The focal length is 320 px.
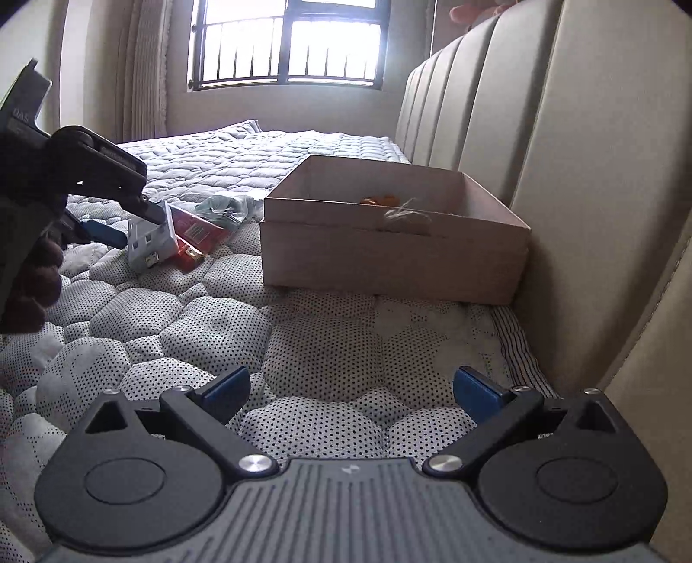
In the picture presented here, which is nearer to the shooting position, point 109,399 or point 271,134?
point 109,399

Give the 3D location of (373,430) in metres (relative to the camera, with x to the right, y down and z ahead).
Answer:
(0.011, 0.065, 0.141)

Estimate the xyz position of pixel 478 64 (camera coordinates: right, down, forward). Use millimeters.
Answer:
(180, -320, 345)

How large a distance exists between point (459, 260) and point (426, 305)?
0.041 m

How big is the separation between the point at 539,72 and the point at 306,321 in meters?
0.294

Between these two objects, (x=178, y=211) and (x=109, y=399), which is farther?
(x=178, y=211)

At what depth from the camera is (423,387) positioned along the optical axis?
0.166 meters

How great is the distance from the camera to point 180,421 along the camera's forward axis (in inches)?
2.65

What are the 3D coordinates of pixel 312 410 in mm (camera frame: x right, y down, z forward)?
(-19, 58, 149)

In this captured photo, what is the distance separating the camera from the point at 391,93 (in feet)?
5.915

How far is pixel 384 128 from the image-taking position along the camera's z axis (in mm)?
1924

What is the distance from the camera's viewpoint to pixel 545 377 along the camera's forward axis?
17.5cm

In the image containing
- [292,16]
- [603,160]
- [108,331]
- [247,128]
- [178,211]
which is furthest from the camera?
[292,16]

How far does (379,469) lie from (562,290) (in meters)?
0.181

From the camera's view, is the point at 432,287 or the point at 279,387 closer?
the point at 279,387

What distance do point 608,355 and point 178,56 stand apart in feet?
8.666

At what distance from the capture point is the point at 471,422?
14.6 cm

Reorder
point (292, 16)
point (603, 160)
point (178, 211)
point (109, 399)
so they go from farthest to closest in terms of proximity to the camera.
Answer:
1. point (292, 16)
2. point (178, 211)
3. point (603, 160)
4. point (109, 399)

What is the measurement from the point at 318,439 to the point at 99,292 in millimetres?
217

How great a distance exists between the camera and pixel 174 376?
0.146 meters

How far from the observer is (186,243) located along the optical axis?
0.863ft

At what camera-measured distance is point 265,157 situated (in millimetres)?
678

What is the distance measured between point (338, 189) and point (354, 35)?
200.4 centimetres
